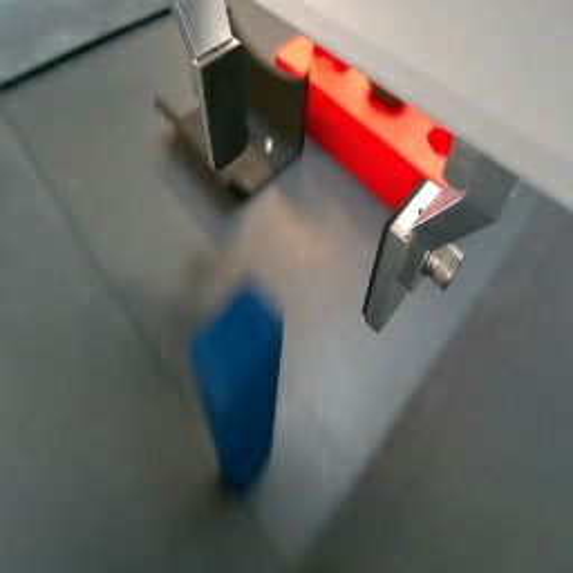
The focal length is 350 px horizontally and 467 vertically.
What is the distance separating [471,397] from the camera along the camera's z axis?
23.6 centimetres

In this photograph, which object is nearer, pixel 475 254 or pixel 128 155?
pixel 475 254

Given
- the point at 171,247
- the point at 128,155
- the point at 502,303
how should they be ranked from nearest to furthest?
1. the point at 502,303
2. the point at 171,247
3. the point at 128,155

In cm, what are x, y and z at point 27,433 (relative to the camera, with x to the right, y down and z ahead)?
(-12.9, 5.6, 17.7)

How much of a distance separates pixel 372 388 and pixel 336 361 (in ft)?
0.11

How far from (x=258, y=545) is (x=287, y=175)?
26.3 cm

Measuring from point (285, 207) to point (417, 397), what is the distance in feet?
0.60

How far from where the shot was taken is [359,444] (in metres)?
0.26

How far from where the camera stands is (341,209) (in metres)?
0.36

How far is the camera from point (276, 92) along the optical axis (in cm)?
36.7

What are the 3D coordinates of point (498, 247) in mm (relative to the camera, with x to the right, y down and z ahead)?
(217, -29, 346)

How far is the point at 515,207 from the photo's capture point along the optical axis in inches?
14.57

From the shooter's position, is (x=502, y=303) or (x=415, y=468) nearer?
(x=415, y=468)

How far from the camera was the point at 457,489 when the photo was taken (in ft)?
0.64

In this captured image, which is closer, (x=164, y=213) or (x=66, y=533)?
(x=66, y=533)

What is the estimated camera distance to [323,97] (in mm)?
362

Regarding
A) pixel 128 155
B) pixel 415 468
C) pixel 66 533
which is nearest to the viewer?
pixel 66 533

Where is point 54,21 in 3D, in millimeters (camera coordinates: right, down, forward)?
(-282, -249, 433)

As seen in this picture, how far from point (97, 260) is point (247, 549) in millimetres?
229

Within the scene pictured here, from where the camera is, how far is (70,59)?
0.45m

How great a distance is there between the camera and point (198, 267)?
0.32 metres

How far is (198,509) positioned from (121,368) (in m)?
0.09

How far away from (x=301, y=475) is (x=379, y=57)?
0.22 metres
